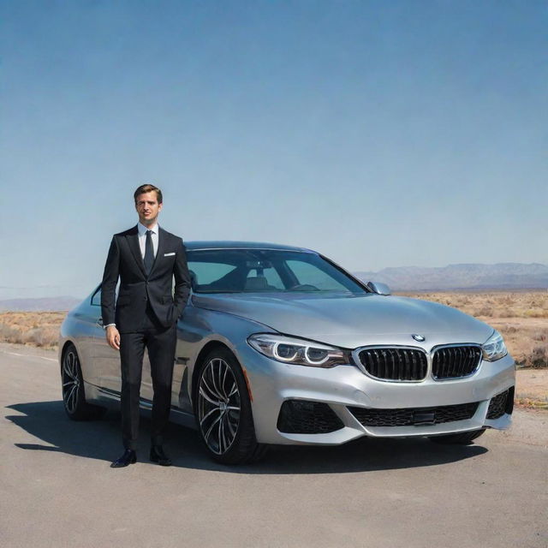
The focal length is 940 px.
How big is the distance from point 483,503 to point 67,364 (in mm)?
5318

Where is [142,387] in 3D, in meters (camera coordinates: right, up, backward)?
(-1.09, -0.94, -7.81)

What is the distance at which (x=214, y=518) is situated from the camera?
5.29 meters

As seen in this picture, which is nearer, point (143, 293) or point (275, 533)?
point (275, 533)

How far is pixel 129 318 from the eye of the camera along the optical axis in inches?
269

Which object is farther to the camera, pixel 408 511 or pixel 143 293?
pixel 143 293

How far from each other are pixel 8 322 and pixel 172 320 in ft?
177

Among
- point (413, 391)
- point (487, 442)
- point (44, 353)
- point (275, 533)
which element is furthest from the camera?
point (44, 353)

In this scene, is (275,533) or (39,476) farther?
(39,476)

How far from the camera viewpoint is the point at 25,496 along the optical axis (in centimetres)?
598

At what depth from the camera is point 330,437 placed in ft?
20.7

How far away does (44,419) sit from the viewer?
9.65 metres

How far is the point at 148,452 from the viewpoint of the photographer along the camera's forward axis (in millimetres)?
7547

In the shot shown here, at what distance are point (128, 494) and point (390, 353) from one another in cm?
195

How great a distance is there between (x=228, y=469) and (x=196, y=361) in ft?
2.81

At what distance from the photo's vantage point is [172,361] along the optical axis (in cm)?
700

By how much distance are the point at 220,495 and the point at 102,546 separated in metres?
1.25

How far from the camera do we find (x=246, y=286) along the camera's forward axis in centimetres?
781

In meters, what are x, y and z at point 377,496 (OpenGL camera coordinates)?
(0.63, -1.36, -5.77)

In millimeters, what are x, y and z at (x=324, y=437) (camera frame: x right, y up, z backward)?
(335, -1091, -6316)

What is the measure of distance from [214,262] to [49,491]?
262cm

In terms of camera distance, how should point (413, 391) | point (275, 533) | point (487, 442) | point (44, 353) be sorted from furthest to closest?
1. point (44, 353)
2. point (487, 442)
3. point (413, 391)
4. point (275, 533)

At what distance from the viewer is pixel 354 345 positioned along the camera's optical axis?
632 centimetres
